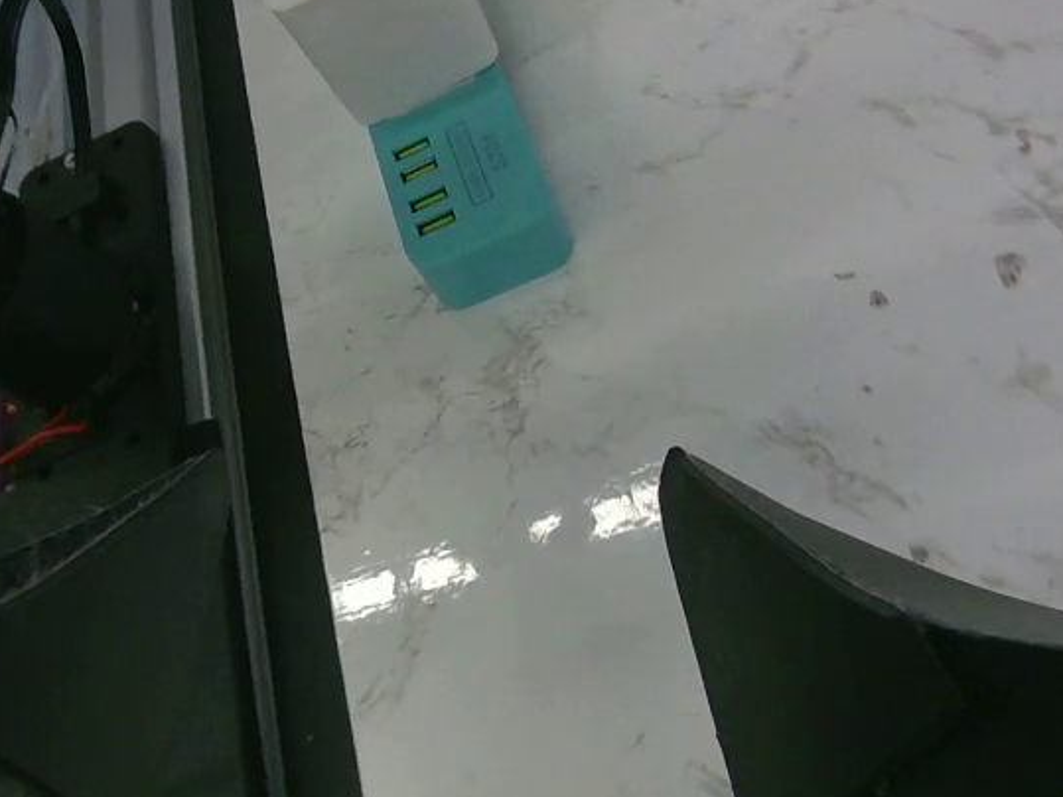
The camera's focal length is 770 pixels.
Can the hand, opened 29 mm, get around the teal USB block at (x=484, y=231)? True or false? false
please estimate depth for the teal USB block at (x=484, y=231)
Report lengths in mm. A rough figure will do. 234
